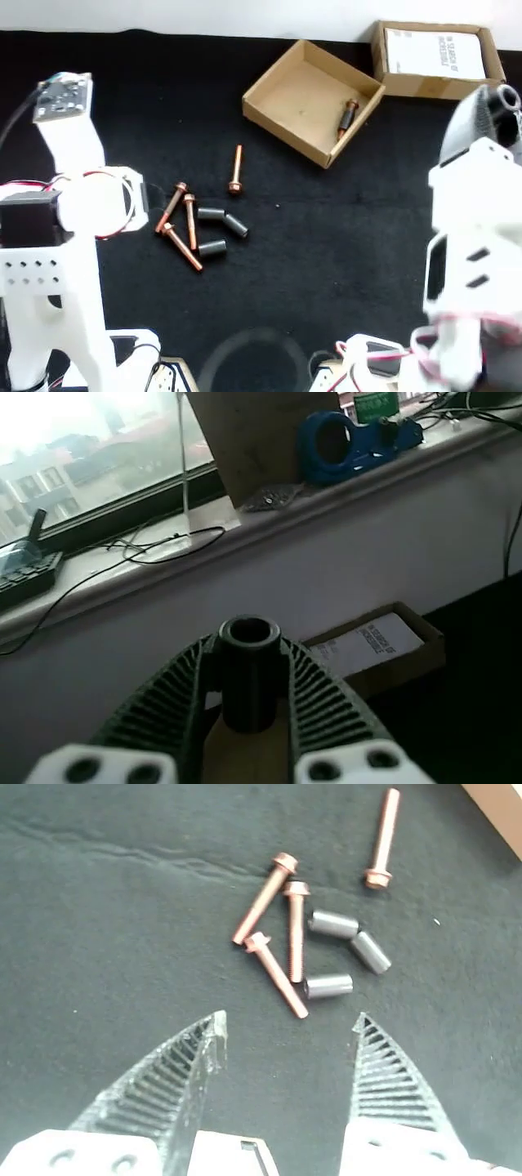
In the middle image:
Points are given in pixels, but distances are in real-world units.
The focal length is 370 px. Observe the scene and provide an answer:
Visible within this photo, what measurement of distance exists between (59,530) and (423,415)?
54.4cm

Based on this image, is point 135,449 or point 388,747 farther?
point 135,449

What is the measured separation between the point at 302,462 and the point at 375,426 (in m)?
0.089

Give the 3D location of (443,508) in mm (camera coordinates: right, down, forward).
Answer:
(226, -98, 465)

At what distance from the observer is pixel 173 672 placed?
10.9cm

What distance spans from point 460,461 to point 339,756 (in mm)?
451

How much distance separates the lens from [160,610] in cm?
43.9

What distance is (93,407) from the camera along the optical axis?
1.929 feet

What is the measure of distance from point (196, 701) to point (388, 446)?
1.306 feet

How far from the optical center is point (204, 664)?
119 millimetres

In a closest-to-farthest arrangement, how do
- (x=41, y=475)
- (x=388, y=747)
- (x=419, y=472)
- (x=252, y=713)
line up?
1. (x=388, y=747)
2. (x=252, y=713)
3. (x=419, y=472)
4. (x=41, y=475)

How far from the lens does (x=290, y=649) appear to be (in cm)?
12.5

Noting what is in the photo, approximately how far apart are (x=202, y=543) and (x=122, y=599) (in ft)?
0.368

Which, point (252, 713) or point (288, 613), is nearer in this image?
point (252, 713)

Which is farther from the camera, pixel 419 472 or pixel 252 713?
pixel 419 472

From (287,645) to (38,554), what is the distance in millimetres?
490

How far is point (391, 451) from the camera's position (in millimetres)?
410

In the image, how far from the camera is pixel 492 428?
42.0 centimetres

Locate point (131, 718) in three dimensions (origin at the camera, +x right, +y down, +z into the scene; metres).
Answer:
(-0.031, 0.031, 0.090)

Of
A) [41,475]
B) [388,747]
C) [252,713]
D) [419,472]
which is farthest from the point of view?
[41,475]

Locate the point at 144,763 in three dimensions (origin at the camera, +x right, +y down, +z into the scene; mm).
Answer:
(-23, 34, 74)

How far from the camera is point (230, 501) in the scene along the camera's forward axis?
458 millimetres

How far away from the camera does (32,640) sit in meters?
0.424
